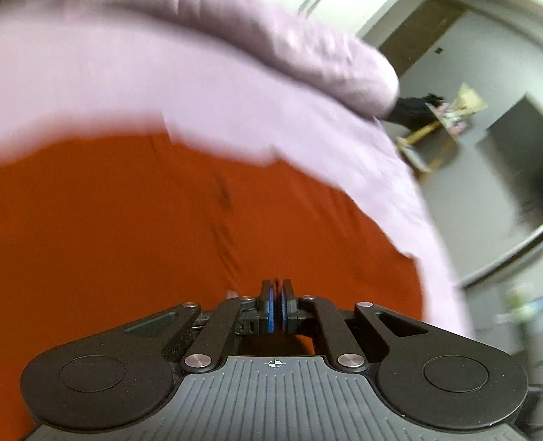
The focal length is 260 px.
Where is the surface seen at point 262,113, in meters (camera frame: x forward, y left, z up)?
(0.433, 0.017, 0.189)

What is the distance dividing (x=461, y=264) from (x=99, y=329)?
6.593 feet

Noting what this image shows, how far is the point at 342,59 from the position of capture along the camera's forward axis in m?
0.663

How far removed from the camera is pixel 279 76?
594 mm

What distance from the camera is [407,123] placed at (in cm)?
189.9

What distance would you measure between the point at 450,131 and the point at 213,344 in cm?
210.7

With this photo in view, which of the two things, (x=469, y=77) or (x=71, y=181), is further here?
(x=469, y=77)

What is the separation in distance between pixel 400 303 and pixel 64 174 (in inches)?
16.68

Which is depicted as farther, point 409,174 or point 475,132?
point 475,132

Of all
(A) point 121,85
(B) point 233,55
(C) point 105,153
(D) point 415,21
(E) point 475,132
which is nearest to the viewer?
(C) point 105,153

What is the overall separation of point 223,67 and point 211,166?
32.1 cm

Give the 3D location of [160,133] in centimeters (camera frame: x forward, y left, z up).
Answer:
(27.4, 13.1, 10.2)

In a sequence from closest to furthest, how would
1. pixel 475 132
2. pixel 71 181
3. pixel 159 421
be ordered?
1. pixel 159 421
2. pixel 71 181
3. pixel 475 132

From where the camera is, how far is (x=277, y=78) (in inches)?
22.96

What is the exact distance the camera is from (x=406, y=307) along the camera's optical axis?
313 mm

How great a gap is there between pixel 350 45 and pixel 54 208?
2.999 ft

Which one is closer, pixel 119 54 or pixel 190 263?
pixel 190 263

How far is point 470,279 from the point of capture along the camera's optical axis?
50.90 inches

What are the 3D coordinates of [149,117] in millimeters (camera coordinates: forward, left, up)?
(286, 156, 131)

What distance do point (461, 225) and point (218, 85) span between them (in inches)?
74.69

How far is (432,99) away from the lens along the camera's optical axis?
5.755 feet

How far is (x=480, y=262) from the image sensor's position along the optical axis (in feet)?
4.411

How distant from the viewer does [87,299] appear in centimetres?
14.6
